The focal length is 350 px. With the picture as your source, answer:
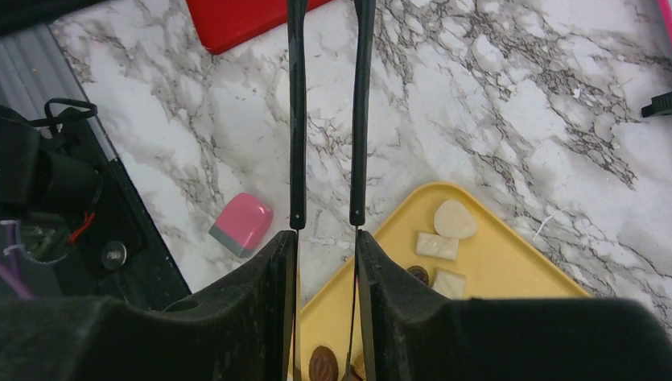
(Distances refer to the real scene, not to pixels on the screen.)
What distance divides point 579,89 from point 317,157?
0.241 m

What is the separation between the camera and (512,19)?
32.3 centimetres

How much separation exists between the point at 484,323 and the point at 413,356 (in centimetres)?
1.9

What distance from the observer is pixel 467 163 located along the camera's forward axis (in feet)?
1.019

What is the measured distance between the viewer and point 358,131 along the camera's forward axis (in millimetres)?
156

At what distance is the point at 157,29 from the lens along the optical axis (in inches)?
16.10

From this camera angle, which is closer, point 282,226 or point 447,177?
point 447,177

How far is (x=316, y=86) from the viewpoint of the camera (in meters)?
0.354

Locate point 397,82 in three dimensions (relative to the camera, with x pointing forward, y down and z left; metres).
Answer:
(0.337, -0.104, -0.059)

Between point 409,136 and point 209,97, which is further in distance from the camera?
point 209,97

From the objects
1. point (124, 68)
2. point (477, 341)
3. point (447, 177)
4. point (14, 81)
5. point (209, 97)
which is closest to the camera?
point (477, 341)

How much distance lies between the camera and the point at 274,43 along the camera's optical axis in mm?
372

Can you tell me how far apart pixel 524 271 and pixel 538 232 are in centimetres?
3.5

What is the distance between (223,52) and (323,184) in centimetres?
18.9

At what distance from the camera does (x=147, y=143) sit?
386mm

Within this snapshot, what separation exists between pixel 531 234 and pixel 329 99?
221 millimetres

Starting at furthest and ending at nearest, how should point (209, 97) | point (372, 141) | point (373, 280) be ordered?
point (209, 97) > point (372, 141) > point (373, 280)

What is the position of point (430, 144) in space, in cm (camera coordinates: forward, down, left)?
(32.0, -4.2, -8.7)

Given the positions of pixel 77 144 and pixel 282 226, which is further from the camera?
pixel 77 144

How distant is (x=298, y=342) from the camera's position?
31.1cm

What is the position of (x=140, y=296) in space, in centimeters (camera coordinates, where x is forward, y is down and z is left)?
(35.6, 10.9, 20.0)

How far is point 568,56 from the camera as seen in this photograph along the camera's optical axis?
307 millimetres
